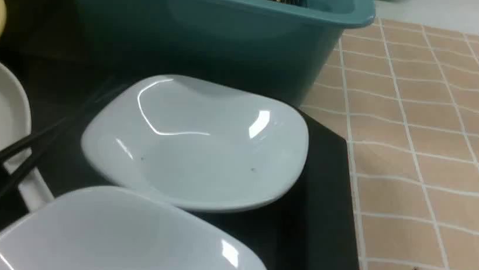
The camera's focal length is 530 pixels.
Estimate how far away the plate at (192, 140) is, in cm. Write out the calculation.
Real span ≈ 13.5 cm
Opposite edges: (94, 118), (300, 172)
Apparent span = √((300 − 94)² + (172 − 118)²) = 213 px
Depth = focal length × real span ÷ apparent span = 530 × 13.5 ÷ 213 = 33.6 cm
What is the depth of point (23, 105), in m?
0.358
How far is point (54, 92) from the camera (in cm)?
39.5
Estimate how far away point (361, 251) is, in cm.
33.2
